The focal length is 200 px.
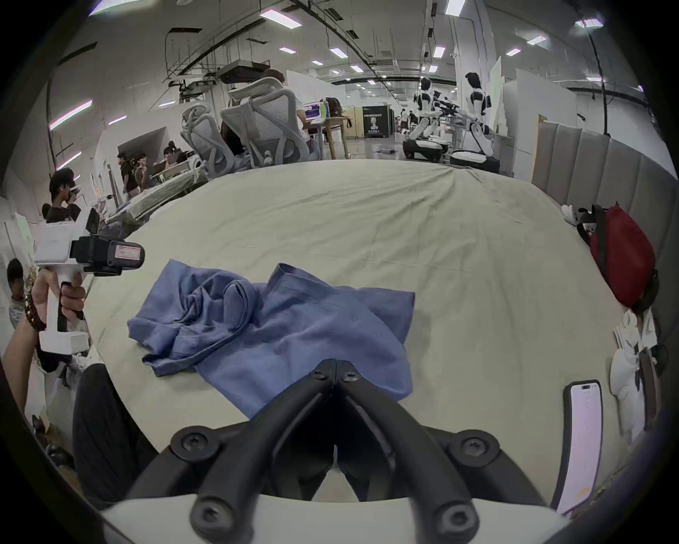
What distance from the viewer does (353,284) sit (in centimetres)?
25.5

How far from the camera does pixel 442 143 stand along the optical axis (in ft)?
9.02

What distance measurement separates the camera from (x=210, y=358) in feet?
0.54

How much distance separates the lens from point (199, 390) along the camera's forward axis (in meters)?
0.15

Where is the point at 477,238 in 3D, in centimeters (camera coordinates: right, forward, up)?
(25.2, 30.9, 6.2)

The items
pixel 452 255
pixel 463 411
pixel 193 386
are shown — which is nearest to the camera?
pixel 463 411

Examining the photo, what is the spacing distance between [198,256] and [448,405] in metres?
0.47

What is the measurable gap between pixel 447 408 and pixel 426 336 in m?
0.08

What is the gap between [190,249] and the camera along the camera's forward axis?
37.9 centimetres

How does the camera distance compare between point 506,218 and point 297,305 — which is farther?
point 506,218

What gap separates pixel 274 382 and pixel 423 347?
0.467 feet

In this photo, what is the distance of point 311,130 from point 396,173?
1.01 m

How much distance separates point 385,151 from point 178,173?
12.768 feet

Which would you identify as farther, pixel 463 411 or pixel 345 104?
pixel 345 104

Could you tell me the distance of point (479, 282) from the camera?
0.769 ft

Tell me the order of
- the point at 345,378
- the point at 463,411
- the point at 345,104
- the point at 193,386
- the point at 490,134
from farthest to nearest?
the point at 345,104
the point at 490,134
the point at 193,386
the point at 463,411
the point at 345,378

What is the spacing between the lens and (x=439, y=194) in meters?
0.47

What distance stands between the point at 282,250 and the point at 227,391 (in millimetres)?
234

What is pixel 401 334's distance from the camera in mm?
187

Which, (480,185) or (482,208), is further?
(480,185)

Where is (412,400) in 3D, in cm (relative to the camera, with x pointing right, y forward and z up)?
(6.3, 14.4, -11.1)

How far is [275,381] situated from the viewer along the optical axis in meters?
0.14

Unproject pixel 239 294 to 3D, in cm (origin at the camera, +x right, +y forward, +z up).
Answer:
(-9.9, 18.2, -2.2)
